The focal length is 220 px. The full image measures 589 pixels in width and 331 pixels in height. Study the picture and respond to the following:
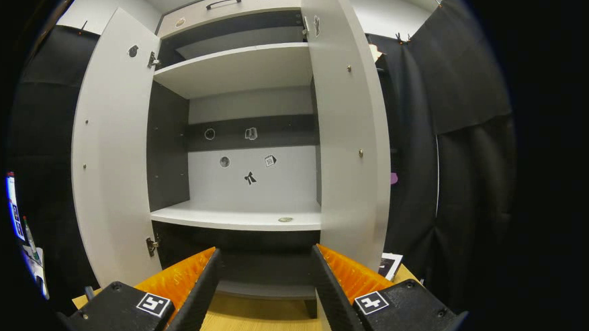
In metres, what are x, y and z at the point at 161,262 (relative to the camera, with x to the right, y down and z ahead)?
(-0.409, 0.344, 0.538)

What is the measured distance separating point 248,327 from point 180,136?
2.407 feet

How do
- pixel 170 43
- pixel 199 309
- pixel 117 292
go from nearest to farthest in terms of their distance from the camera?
pixel 117 292, pixel 199 309, pixel 170 43

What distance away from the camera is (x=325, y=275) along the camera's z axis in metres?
0.112

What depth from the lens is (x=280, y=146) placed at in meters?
0.743

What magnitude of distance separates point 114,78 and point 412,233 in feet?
4.636

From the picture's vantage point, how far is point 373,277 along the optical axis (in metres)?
0.100

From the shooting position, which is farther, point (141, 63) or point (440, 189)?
point (440, 189)

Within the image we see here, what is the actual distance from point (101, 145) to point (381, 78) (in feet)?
3.812

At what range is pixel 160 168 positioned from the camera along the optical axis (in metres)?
0.592

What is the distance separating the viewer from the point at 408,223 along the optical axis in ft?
3.350

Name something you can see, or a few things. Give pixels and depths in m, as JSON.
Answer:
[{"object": "cabinet shelves", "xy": [240, 215], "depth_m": 0.526}]

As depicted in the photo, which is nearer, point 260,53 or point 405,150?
point 260,53

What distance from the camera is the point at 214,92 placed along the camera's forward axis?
713 millimetres

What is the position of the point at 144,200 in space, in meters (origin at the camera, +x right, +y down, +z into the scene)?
(-0.412, 0.103, 0.500)

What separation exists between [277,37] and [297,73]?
0.161 metres

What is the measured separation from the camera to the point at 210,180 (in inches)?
30.54

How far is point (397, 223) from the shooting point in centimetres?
102.3
